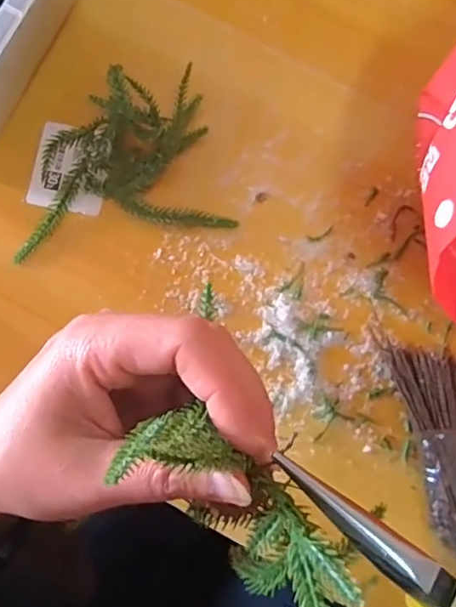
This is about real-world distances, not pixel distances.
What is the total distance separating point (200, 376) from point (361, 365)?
8.49 inches

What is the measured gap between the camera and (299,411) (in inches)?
14.00

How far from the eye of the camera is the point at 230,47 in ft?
1.273

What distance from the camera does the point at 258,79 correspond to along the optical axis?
1.272ft

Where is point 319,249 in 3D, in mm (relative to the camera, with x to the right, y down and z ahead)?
(59, -36, 374)

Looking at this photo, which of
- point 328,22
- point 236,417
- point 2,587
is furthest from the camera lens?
point 328,22

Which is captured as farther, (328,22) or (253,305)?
(328,22)

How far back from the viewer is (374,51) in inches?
15.74

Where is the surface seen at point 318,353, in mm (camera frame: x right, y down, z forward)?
(57, 31, 363)

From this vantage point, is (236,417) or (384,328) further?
(384,328)

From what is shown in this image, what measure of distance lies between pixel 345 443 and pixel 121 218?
20.0 centimetres

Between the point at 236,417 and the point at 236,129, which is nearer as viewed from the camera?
the point at 236,417

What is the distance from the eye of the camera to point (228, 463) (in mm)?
161

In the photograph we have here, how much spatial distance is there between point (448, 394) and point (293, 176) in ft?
0.547

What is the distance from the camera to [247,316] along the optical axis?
1.187 ft

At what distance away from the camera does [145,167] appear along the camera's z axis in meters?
0.364

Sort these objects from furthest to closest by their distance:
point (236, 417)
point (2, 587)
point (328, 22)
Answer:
point (328, 22) → point (2, 587) → point (236, 417)

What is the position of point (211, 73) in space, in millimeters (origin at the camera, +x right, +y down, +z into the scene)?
(-11, -156, 381)

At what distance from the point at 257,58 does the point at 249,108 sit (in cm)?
3.9

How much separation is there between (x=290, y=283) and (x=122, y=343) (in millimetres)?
209

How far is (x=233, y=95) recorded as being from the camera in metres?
0.382

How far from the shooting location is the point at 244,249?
0.369 meters

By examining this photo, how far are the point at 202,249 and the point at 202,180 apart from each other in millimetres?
46
